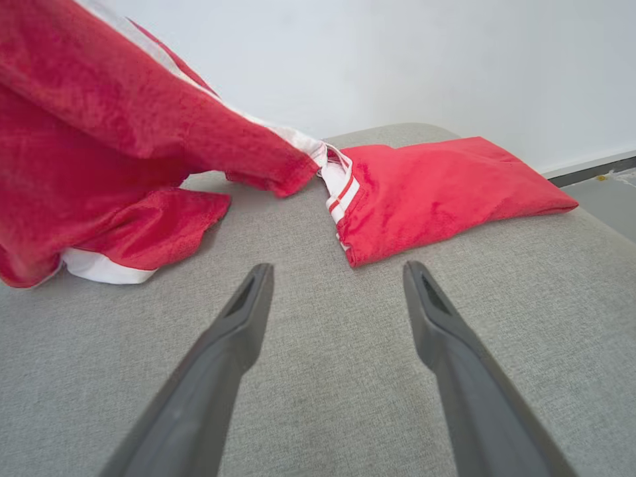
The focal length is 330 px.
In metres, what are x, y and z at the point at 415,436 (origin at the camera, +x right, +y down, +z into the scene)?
(0.049, 0.100, 0.152)

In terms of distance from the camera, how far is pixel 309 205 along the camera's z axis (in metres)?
0.32

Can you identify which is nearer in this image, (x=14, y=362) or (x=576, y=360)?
(x=576, y=360)

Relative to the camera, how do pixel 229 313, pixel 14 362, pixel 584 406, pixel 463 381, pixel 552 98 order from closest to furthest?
pixel 463 381 < pixel 229 313 < pixel 584 406 < pixel 14 362 < pixel 552 98

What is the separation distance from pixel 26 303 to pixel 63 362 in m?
0.09

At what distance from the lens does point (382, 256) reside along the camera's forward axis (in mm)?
232

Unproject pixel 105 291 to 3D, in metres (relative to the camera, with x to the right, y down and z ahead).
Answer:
(-0.165, 0.042, 0.263)

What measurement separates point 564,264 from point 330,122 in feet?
1.76

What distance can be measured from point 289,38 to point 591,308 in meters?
0.60

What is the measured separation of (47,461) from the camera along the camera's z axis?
0.561ft

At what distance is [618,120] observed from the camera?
0.76 meters

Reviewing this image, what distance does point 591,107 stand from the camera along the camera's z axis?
0.73 metres

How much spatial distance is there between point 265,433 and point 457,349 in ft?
0.44

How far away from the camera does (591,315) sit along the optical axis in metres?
0.18

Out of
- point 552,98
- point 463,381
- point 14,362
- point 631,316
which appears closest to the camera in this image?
point 463,381

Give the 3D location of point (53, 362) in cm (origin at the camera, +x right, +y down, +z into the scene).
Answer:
(-17.5, 8.2, 21.8)

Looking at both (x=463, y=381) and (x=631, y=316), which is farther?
(x=631, y=316)

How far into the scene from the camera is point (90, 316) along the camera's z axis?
0.24m

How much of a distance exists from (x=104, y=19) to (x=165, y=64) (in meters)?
0.04

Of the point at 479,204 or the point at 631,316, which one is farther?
the point at 479,204

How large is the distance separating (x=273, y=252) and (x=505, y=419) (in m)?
0.22

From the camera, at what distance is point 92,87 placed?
22.1 cm

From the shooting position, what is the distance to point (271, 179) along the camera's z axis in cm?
32.6
